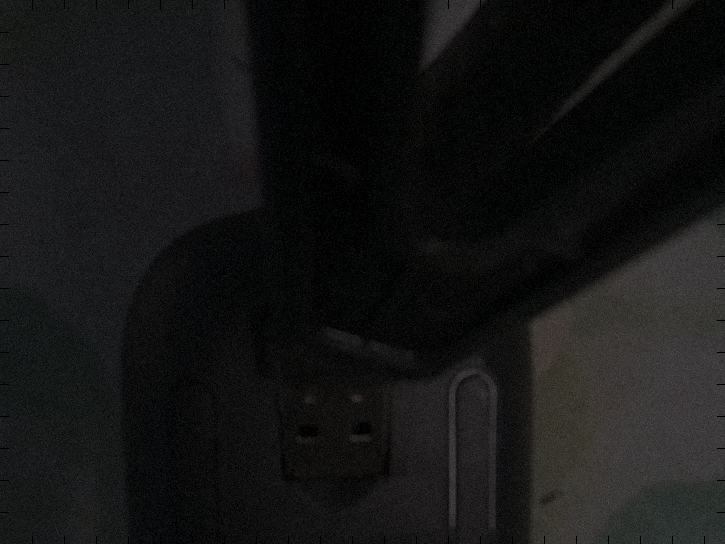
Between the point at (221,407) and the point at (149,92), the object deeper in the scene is the point at (149,92).
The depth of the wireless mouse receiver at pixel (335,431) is 7 centimetres.
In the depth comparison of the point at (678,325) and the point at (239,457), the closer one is the point at (239,457).
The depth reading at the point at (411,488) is 7 centimetres.
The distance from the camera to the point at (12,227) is 9 centimetres.
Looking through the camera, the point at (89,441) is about 9 centimetres away.
